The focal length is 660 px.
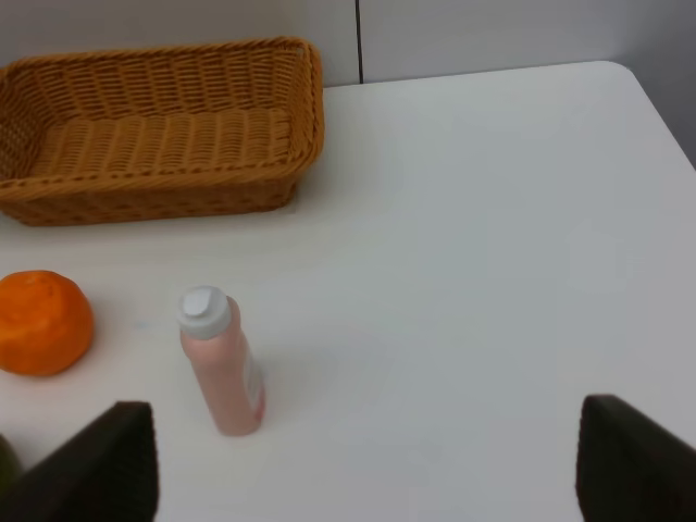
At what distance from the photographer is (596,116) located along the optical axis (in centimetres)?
63.1

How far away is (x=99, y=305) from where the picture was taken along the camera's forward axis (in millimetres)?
497

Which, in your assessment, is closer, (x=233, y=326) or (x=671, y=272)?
(x=233, y=326)

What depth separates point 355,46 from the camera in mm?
655

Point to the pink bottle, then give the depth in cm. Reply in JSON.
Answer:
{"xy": [221, 364], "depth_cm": 35.8}

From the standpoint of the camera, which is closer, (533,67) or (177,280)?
(177,280)

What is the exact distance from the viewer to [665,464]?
86 mm

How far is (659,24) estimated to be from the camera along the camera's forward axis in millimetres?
667

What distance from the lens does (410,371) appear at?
0.446 m

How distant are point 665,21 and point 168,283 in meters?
0.543

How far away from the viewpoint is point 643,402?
42.2 cm

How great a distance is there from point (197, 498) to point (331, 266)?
19.6 cm

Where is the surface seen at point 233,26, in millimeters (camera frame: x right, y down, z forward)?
(-111, -224, 631)

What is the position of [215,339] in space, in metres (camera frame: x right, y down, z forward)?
(-0.071, 0.041, 0.350)

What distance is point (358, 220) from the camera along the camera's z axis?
21.56 inches

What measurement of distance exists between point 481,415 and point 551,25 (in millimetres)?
422

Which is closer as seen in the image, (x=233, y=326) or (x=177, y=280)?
(x=233, y=326)

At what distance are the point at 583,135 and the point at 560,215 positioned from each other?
0.373ft
